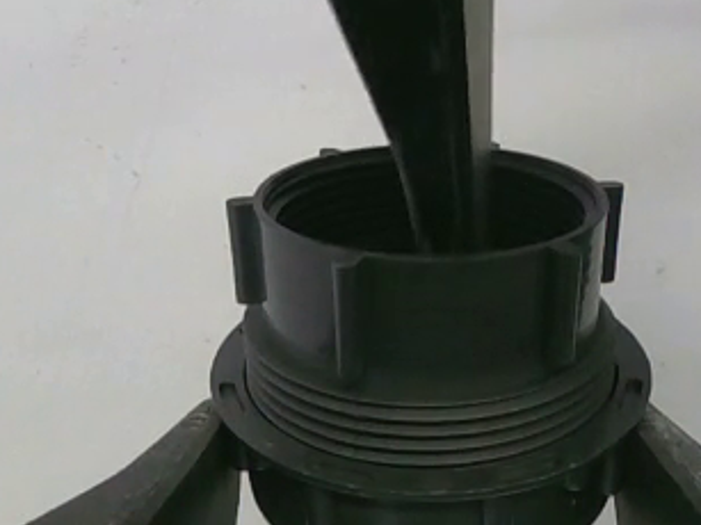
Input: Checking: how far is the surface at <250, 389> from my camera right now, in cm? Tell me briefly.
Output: Approximately 13 cm.
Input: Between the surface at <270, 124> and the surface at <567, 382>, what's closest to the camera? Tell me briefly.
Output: It's the surface at <567, 382>.
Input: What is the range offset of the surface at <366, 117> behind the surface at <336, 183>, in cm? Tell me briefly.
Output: It's 28 cm farther away.
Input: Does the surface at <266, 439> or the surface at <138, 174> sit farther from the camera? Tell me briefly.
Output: The surface at <138, 174> is further.
